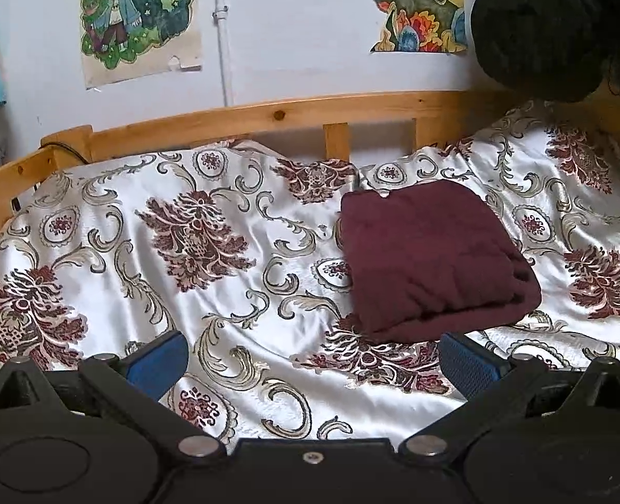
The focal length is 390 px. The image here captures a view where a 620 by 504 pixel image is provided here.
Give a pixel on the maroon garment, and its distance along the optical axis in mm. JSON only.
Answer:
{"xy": [434, 262], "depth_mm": 385}

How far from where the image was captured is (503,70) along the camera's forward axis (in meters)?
0.536

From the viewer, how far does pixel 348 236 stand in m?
0.536

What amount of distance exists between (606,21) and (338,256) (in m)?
0.573

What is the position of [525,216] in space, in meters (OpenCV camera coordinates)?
(0.340, -0.054, 0.549)

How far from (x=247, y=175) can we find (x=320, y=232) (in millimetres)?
178

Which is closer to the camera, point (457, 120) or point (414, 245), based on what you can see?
point (414, 245)

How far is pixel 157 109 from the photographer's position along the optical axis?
2.342ft

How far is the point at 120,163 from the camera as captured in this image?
0.571 metres

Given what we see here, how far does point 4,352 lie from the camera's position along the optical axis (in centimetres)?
26.1

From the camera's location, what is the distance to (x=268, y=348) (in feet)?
1.283

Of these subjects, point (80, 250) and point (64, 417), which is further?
point (80, 250)

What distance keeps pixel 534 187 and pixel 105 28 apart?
2.847 feet

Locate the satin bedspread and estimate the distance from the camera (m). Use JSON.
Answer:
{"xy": [185, 246], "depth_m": 0.492}

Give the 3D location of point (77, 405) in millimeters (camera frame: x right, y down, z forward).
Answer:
(-59, 39, 81)

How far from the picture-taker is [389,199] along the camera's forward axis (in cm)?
58.0

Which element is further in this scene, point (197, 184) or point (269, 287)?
point (197, 184)

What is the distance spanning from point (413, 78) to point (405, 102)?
0.311 ft

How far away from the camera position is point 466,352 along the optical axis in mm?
116

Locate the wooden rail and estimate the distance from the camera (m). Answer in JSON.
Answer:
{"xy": [257, 124], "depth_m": 0.703}
